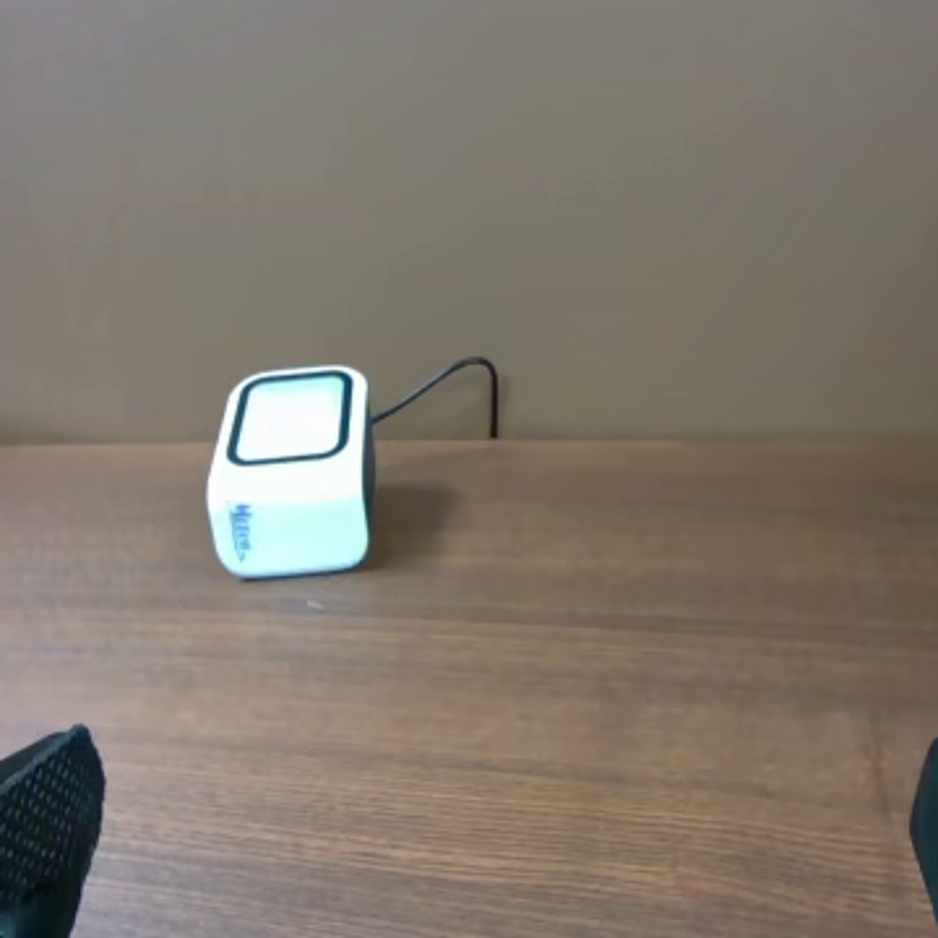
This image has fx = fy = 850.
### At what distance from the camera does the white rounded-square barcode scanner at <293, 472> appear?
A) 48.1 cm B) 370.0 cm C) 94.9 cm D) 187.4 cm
A

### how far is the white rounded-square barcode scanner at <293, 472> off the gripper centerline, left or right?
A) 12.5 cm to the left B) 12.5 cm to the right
A

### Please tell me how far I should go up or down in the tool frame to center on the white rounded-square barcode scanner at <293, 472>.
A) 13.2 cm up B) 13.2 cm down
B

